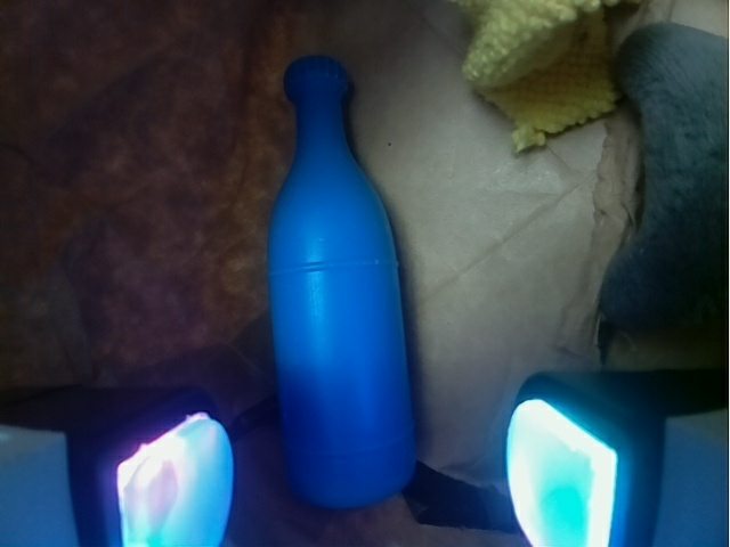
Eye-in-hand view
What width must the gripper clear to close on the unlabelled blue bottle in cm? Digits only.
3.2
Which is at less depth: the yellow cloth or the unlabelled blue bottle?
yellow cloth
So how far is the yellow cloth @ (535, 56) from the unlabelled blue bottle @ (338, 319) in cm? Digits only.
6.6
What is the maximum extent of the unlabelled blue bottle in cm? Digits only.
11.1
